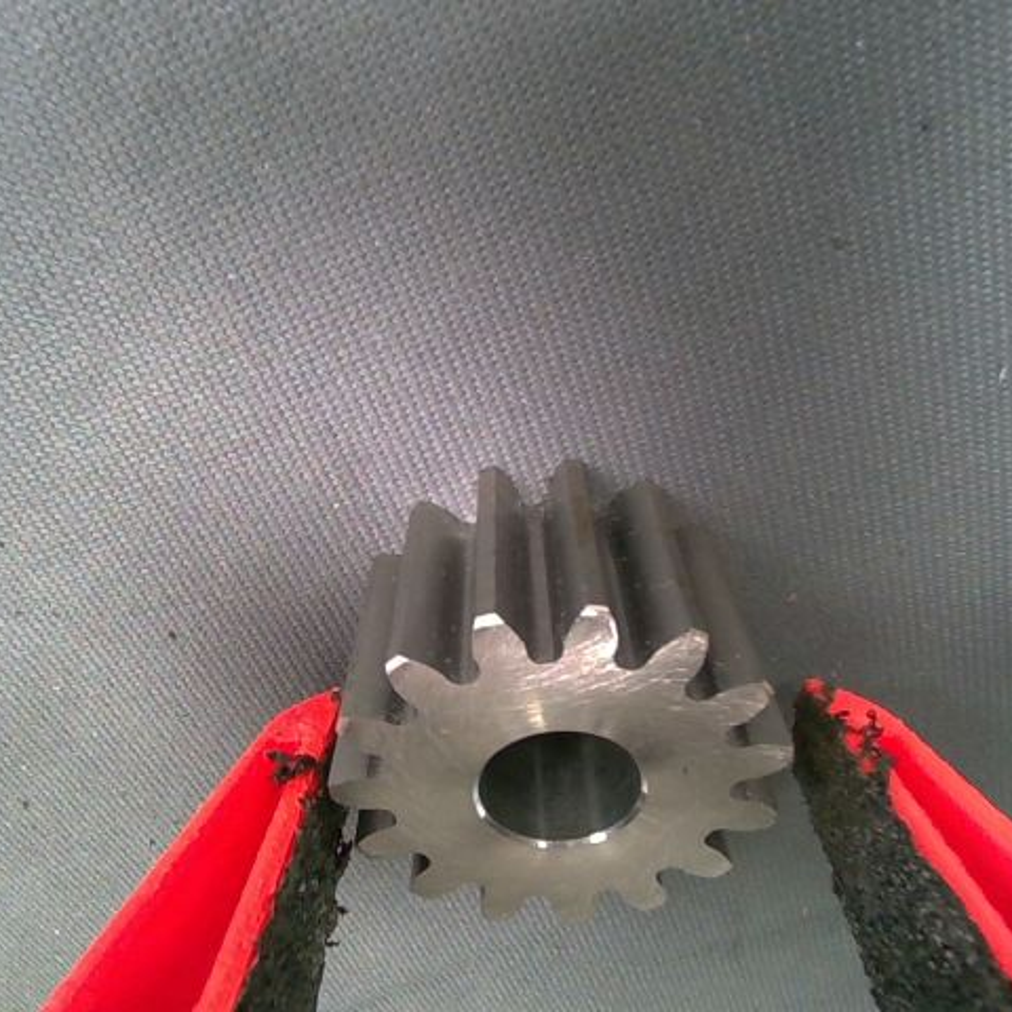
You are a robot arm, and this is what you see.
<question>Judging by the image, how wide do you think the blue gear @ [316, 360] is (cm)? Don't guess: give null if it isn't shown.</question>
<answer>null</answer>
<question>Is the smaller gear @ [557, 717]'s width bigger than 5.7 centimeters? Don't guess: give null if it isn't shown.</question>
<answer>nope</answer>
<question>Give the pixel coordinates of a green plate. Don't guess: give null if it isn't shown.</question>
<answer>null</answer>
